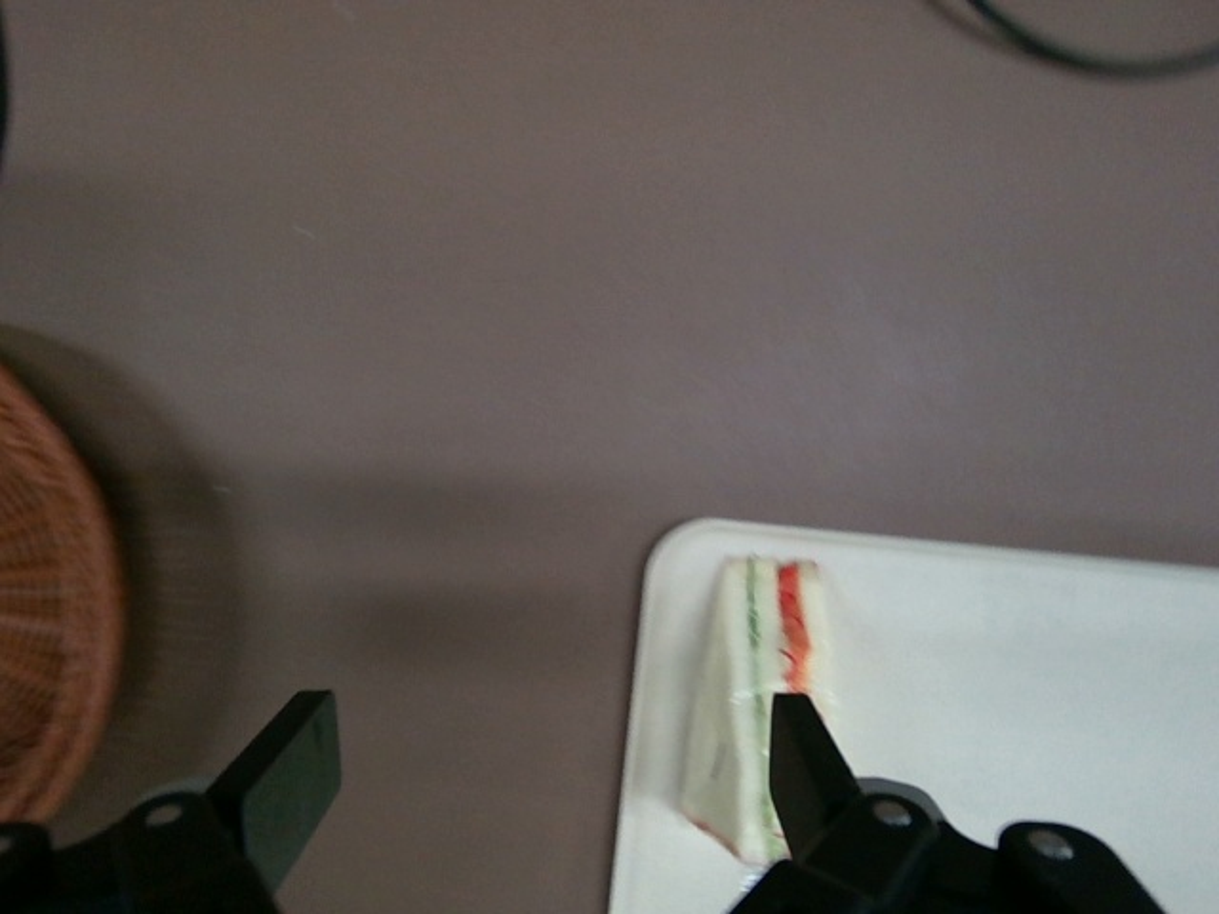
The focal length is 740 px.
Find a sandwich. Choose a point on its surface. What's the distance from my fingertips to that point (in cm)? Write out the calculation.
Where the fingertips would meet: at (559, 703), depth ≈ 16.3 cm
Sandwich: at (753, 694), depth ≈ 36.2 cm
Ahead = object depth − fingertip depth = 36.2 − 16.3 = 19.9 cm
Right of the fingertips ≈ 8.0 cm
Down from the fingertips ≈ 5.9 cm
Straight-line distance = √(ahead² + right² + down²) = √(19.9² + 8.0² + 5.9²) = 22.2 cm
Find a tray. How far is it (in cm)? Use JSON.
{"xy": [1029, 722], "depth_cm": 39.3}
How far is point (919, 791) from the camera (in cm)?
39.3
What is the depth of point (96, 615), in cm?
33.5
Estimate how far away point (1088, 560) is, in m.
0.391
